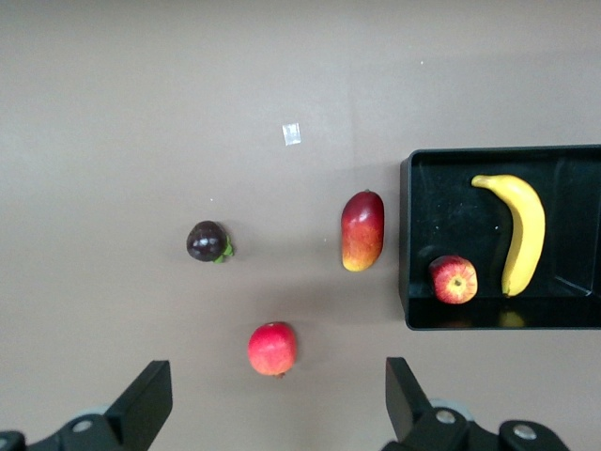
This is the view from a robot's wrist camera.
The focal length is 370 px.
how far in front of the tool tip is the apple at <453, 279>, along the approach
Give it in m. Around 0.345 m forward.
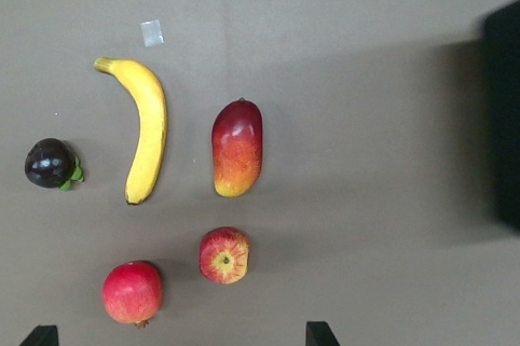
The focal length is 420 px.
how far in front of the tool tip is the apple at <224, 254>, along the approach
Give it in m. Around 0.352 m forward.
